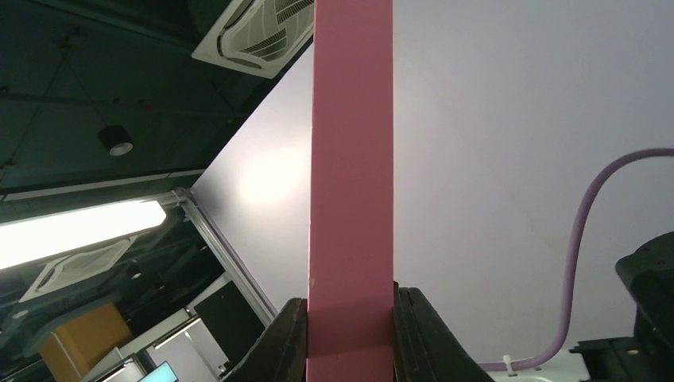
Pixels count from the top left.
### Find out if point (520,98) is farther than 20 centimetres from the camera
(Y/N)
Y

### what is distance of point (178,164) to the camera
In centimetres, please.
The depth is 323.1 centimetres.

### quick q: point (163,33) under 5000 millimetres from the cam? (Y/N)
Y

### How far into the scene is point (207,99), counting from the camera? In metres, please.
About 2.764 metres from the camera.

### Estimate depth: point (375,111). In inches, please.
Roughly 3.6 inches from the viewpoint.

